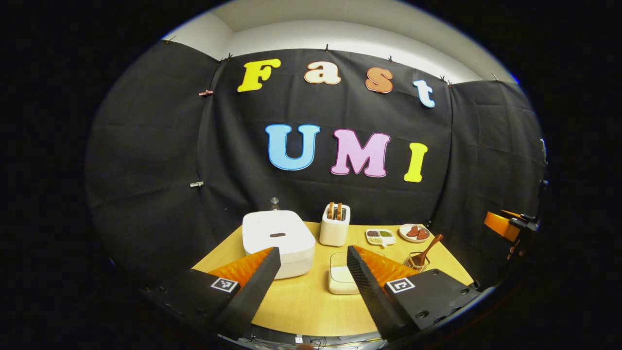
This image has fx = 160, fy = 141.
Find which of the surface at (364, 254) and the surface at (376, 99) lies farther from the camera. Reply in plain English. Of the pair the surface at (364, 254) and the surface at (376, 99), the one farther out is the surface at (376, 99).
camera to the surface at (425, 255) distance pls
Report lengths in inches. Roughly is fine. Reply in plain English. The estimated depth of the surface at (425, 255) from the camera is 16 inches.
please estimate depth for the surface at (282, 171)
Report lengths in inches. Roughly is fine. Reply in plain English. The depth of the surface at (282, 171) is 38 inches.
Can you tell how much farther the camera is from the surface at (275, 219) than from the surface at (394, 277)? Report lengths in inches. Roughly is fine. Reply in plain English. Along the optical axis, the surface at (275, 219) is offset behind the surface at (394, 277) by 20 inches.
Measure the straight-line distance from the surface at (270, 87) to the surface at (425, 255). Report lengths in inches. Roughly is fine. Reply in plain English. From the surface at (270, 87) to the surface at (425, 255) it is 52 inches.
